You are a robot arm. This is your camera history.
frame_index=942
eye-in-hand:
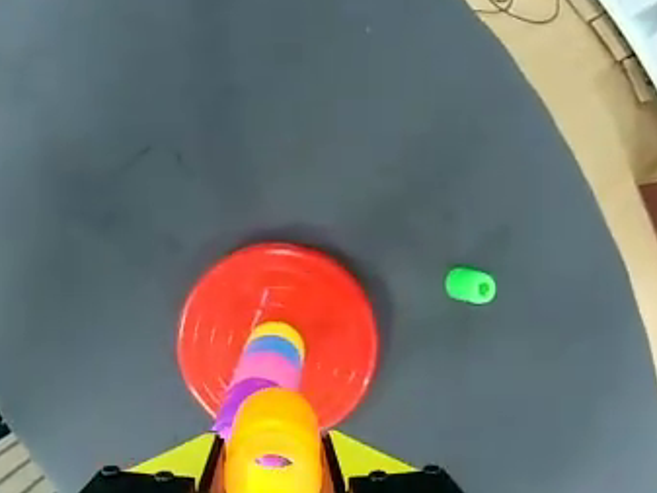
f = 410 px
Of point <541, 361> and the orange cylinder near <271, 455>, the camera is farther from point <541, 361>.
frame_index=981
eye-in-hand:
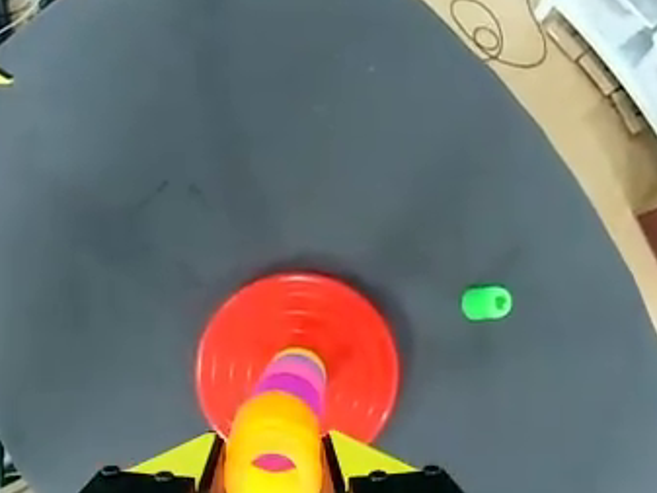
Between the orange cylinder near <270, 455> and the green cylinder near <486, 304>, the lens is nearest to the orange cylinder.
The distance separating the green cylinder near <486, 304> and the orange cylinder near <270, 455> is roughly 26.4 cm.
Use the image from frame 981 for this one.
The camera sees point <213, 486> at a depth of 8.8 cm.
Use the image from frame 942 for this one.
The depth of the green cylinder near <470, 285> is 31.8 cm.
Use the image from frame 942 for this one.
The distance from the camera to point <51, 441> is 33.7 cm.
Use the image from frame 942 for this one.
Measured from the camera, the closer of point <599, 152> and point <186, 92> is point <186, 92>.
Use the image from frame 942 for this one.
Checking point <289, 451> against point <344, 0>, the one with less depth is point <289, 451>.
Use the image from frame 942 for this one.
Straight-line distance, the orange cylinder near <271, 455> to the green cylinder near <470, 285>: 25.7 cm.
